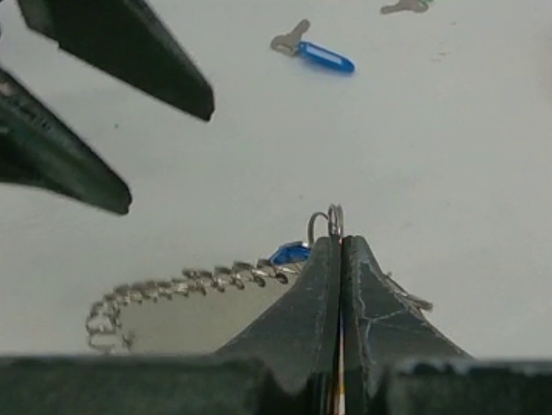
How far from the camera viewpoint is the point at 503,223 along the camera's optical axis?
0.398 m

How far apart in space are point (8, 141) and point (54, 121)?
0.013 m

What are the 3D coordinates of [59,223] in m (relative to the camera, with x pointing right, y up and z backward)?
(-0.119, -0.009, -0.351)

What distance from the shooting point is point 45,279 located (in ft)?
1.083

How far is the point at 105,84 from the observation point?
42.1 cm

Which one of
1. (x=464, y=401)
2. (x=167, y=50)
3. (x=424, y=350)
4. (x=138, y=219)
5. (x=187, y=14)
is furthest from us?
(x=187, y=14)

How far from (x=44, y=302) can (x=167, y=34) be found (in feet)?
0.625

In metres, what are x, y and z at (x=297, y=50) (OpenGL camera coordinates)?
(0.017, 0.123, -0.469)

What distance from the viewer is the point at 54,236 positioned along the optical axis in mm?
346

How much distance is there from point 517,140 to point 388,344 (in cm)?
41.5

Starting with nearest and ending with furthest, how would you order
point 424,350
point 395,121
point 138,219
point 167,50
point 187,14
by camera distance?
point 424,350, point 167,50, point 138,219, point 395,121, point 187,14

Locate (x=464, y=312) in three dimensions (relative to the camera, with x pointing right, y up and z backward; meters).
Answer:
(0.112, -0.062, -0.352)

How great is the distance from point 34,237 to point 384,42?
0.311 meters

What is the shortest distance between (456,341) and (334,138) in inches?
6.41

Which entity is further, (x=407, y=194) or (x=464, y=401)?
(x=407, y=194)

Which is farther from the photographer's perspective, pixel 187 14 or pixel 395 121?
pixel 187 14

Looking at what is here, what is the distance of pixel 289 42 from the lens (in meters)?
0.478

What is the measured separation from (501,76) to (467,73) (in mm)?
33

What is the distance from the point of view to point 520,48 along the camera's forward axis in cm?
52.9

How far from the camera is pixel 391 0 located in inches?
21.32

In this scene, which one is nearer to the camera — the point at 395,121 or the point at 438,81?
the point at 395,121

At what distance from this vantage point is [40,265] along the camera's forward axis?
33.4cm

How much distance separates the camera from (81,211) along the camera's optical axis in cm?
35.8
